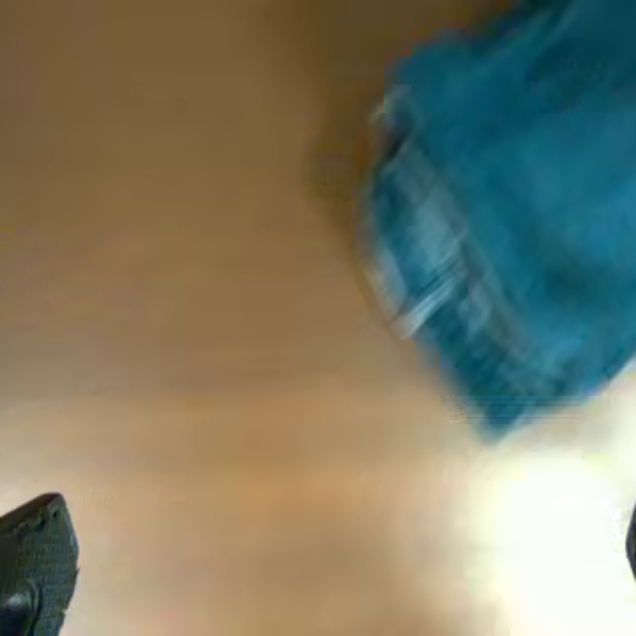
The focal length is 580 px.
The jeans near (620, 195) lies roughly 24.1 cm from the fingertips.
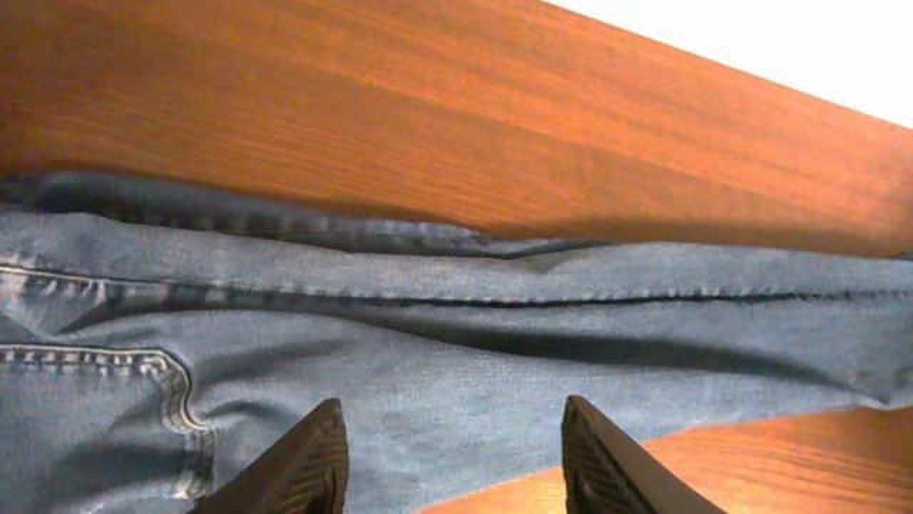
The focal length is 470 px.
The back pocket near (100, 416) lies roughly 25.7 cm from the fingertips.
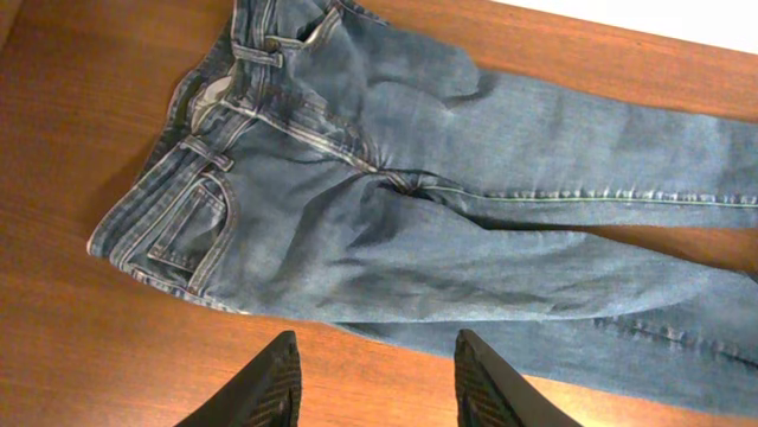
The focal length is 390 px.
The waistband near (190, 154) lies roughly 37.3 cm from the fingertips.
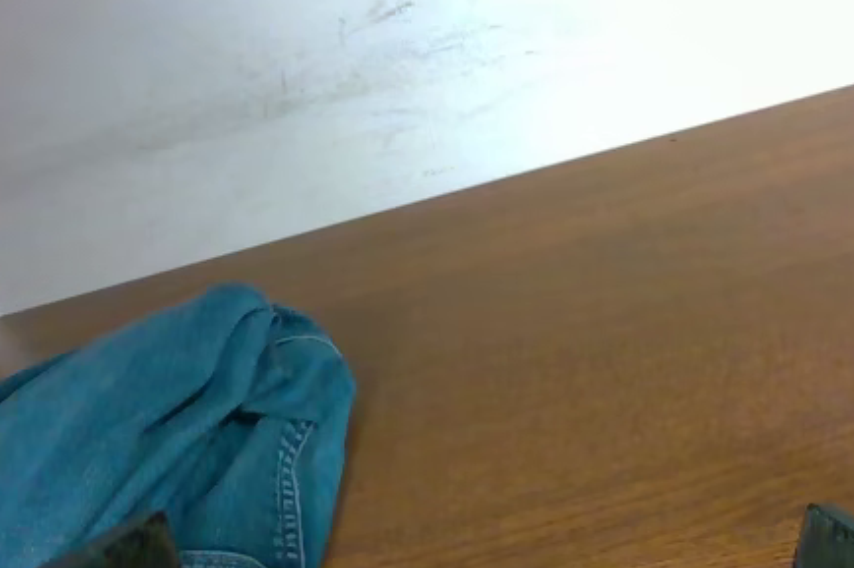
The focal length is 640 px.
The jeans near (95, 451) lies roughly 25.7 cm from the fingertips.
